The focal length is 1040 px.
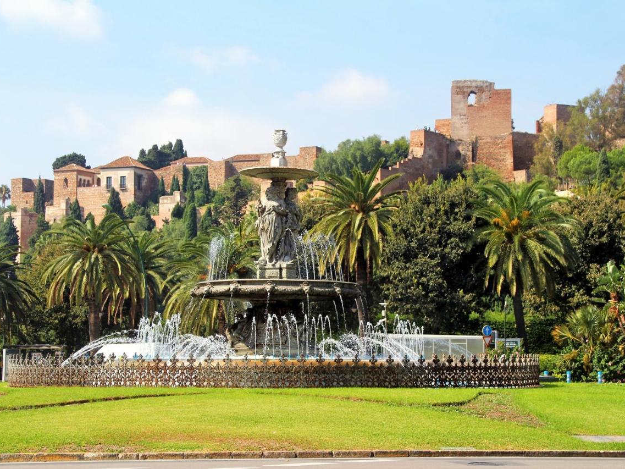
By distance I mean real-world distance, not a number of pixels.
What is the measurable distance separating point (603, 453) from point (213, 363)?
388 inches

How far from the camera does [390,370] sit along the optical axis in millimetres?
22229

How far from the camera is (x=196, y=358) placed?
23710 millimetres

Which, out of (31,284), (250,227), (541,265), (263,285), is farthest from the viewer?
(31,284)

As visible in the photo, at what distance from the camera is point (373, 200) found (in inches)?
1686

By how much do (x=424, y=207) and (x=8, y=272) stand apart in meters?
20.7

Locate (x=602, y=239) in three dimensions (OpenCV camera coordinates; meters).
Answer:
(13.43, 0.25, 47.76)

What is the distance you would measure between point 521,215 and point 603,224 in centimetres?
694

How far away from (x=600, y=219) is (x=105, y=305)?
25954 mm

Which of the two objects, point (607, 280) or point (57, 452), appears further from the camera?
point (607, 280)

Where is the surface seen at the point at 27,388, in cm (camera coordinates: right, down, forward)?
(-656, 355, 2398)

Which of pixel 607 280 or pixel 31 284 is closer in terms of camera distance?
pixel 607 280

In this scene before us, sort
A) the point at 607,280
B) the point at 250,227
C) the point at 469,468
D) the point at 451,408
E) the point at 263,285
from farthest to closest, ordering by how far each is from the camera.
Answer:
the point at 250,227 > the point at 607,280 > the point at 263,285 > the point at 451,408 > the point at 469,468

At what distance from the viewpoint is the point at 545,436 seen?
16.6m

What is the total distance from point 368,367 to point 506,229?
2255cm

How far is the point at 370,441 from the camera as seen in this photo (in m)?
15.5

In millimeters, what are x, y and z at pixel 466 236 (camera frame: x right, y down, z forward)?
(7145, 102, 47845)

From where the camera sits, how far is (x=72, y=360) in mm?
25316

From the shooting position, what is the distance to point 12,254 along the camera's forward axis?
4644 cm

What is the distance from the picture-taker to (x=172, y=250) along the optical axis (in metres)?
47.8

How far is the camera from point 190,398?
66.2 ft

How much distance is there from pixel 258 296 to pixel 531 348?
2801cm

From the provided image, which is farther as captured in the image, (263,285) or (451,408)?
(263,285)
